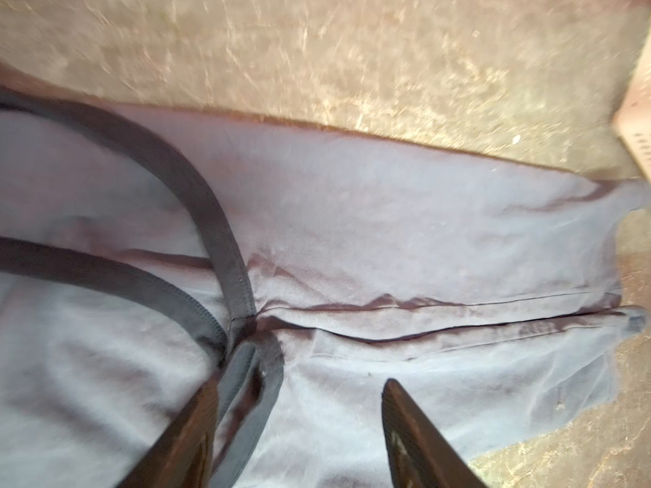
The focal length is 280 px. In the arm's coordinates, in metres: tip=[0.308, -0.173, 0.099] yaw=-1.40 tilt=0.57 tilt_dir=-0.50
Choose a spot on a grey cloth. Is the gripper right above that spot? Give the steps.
Grey cloth: pixel (395, 240)
Going straight down, the gripper lands at: (247, 323)
Error right in the picture ≈ 0.116 m
Error up in the picture ≈ 0.044 m
Picture right, in the arm's axes = (cos(yaw), sin(yaw)) = (cos(-1.40), sin(-1.40)) = (0.170, -0.985)
Picture up, in the arm's axes = (-sin(yaw), cos(yaw)) = (0.985, 0.170)
Move = error right * picture right + error up * picture up = 0.116 * (0.170, -0.985) + 0.044 * (0.985, 0.170) = (0.063, -0.107) m
Goal = tip + move = (0.308, -0.173) + (0.063, -0.107) = (0.371, -0.280) m
Length of the move = sqrt(0.063^2 + (-0.107)^2) = 0.124 m
Lined up (within 0.02 m)? 0.124 >= 0.02, so no
